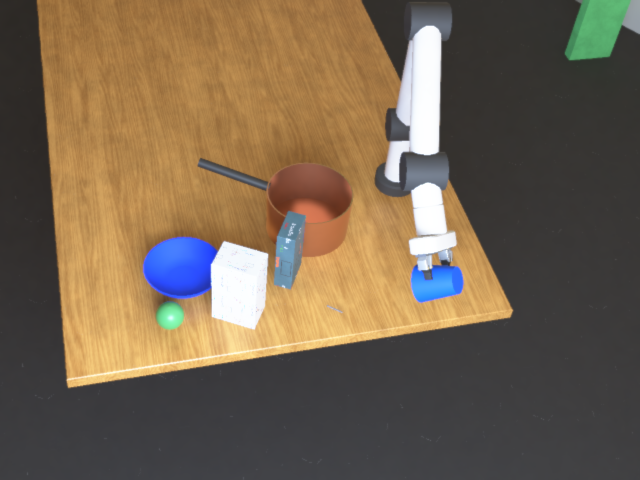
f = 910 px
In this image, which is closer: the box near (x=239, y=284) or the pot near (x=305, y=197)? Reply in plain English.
Of the box near (x=239, y=284) and the pot near (x=305, y=197), the shallower in depth is the box.

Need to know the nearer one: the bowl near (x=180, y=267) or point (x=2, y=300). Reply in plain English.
The nearer to the camera, of the bowl near (x=180, y=267) and point (x=2, y=300), is the bowl near (x=180, y=267).

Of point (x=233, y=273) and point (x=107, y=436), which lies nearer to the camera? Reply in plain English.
Of point (x=233, y=273) and point (x=107, y=436), the shallower in depth is point (x=233, y=273).

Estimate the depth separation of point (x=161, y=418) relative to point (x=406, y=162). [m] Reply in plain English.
Seen from the camera, point (x=161, y=418) lies further off than point (x=406, y=162) by about 0.71m.

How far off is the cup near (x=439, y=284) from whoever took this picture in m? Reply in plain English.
Along the camera's viewing axis, the cup near (x=439, y=284) is 1.82m out.

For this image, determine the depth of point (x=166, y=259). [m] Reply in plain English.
The picture puts point (x=166, y=259) at a depth of 2.04m.

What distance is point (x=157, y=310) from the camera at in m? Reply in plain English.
Looking through the camera, point (x=157, y=310) is about 1.90m away.

